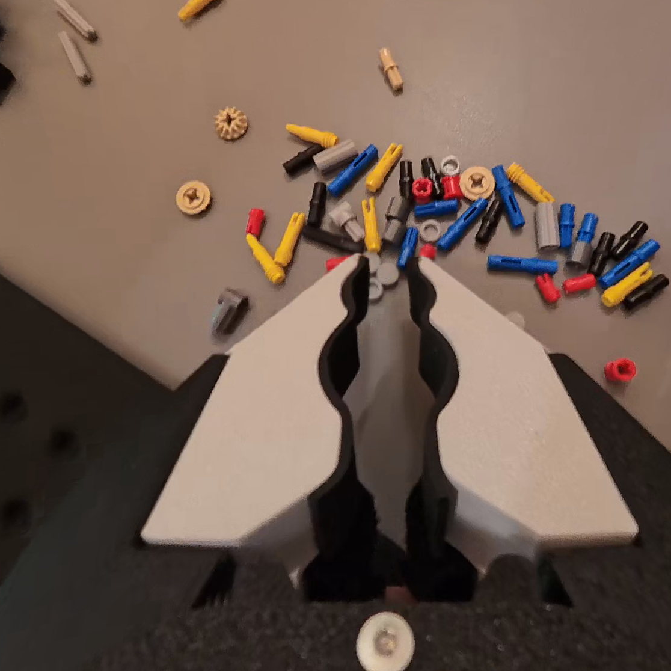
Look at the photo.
**Compared with point (547,434), is point (284,52) closer to the camera?**
No.

**Measured from the camera, is point (269,359) farther than point (23,228)?**
No.

**Say whether point (526,98) is located less than 10 cm from the camera that shot this.**
No.

**What distance is there between point (320,41) and point (269,359)? Reply in plain English.**
My estimate is 15.7 cm.

**From the camera, how far is point (58,2)? Reply in plain English.**
Roughly 21.0 cm from the viewpoint.

**distance from camera to point (320,41)? Reply in plain English.**
It's 19.3 cm away.

